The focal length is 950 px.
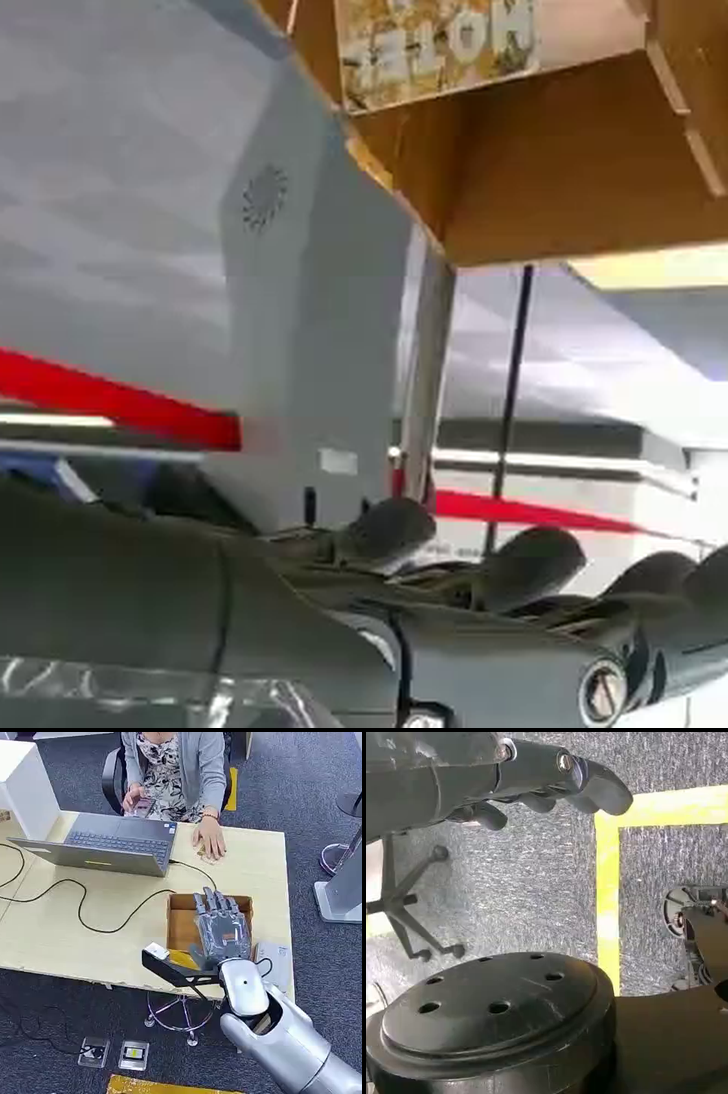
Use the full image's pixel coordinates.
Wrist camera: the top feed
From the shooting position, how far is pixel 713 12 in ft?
0.77

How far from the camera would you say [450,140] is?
1.034 ft

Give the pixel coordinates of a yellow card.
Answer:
[430, 7]

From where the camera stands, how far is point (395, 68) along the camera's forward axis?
0.21 metres

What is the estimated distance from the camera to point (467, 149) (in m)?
0.32

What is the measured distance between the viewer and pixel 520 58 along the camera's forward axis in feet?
0.61

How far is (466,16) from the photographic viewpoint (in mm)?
196
